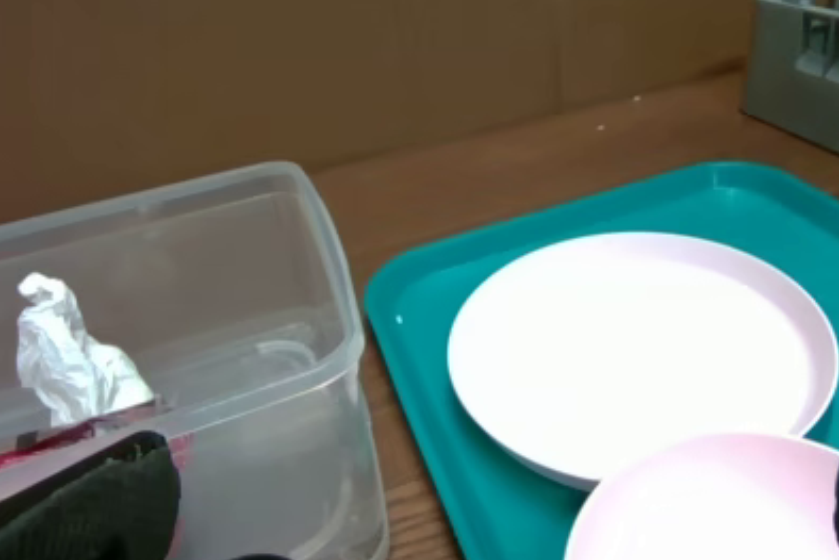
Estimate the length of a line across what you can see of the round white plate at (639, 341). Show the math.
True size ~ 18.3 cm
Opposite edges: (459, 394), (814, 304)
Apparent size = sqrt((814 - 459)**2 + (394 - 304)**2) = 366 px
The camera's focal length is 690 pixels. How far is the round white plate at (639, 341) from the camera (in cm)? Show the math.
Depth = focal length * true size / apparent size = 690 * 18.3 / 366 = 34.5 cm
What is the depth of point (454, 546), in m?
0.274
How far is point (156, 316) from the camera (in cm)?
36.6
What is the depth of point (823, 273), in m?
0.402
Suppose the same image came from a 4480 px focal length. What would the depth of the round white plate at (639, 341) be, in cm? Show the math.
Depth = focal length * true size / apparent size = 4480 * 18.3 / 366 = 224.0 cm
